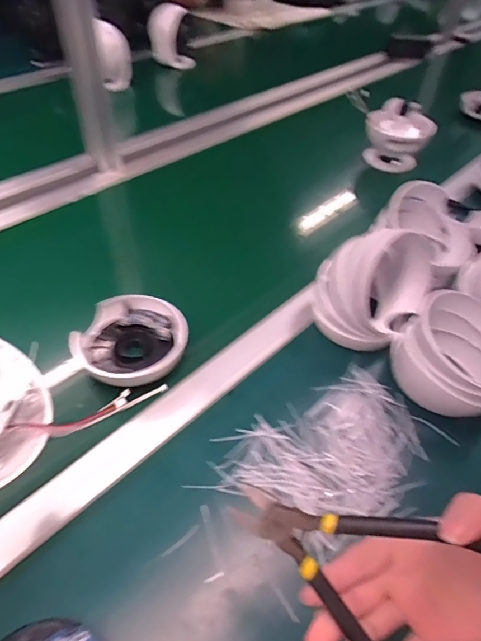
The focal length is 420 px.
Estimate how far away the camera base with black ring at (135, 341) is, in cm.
46.8
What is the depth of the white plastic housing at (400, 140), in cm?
79.8
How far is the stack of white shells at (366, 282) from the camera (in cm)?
49.1
